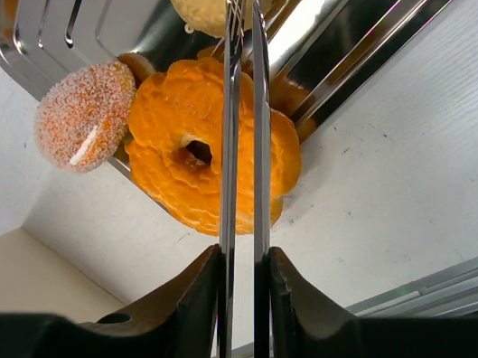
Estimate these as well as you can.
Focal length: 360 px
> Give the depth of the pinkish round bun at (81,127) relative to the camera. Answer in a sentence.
The range from the camera to the pinkish round bun at (81,127) is 10.4 inches.
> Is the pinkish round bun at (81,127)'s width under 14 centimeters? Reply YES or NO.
YES
